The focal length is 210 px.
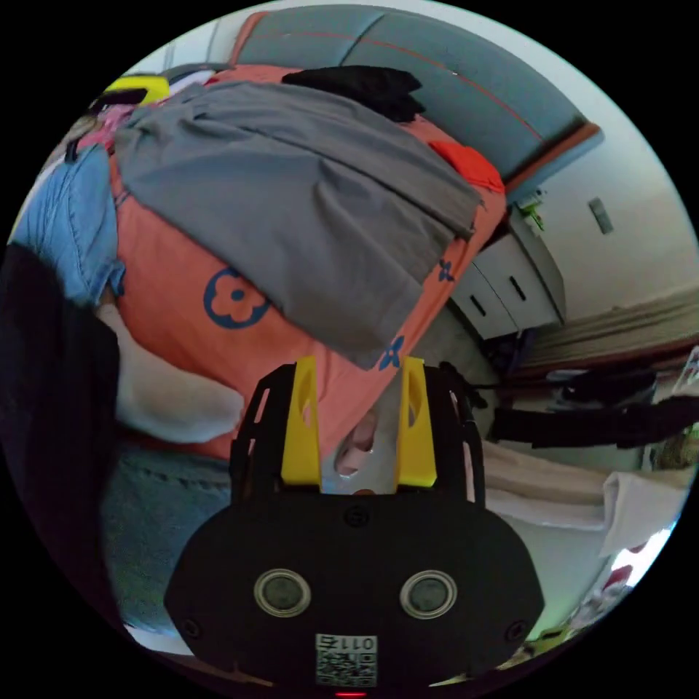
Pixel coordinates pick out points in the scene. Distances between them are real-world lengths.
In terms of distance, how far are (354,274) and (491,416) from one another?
4.757 feet

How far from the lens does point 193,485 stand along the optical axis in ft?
0.468

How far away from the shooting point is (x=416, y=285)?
25.1 centimetres

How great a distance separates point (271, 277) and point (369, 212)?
171mm

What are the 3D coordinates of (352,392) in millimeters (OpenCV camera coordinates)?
(3, 43, 245)

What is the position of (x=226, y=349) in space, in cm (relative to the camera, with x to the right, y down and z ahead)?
(-12.6, -0.7, 18.9)

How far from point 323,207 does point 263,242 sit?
97 mm

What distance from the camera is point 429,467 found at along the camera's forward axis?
0.061 m

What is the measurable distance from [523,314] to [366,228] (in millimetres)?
1004

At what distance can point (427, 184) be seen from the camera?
1.066ft

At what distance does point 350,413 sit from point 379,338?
98 mm

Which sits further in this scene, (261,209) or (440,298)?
(440,298)

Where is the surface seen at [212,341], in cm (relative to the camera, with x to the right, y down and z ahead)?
(-14.3, -1.6, 18.5)

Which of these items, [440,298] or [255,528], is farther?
[440,298]

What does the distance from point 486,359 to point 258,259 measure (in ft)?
4.781

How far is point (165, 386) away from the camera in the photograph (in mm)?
143

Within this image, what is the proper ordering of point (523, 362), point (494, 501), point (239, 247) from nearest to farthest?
point (239, 247) → point (494, 501) → point (523, 362)

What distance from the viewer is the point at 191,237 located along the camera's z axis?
0.182 m

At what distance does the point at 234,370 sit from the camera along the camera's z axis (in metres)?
0.190

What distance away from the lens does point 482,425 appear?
1130 mm

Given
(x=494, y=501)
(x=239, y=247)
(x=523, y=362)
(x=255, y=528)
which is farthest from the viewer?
(x=523, y=362)

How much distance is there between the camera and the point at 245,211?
0.202m

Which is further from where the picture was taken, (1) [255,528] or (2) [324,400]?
(2) [324,400]
